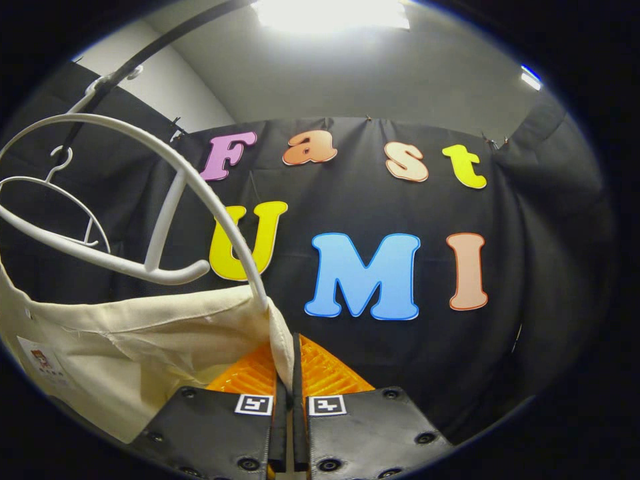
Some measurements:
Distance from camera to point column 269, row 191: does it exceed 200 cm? No.
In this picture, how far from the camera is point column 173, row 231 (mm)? I'd say 734 mm.
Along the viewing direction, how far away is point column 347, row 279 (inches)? 24.3 in, roughly.
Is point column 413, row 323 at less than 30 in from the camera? Yes.
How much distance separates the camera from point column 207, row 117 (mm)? It's roughly 1906 mm from the lens.
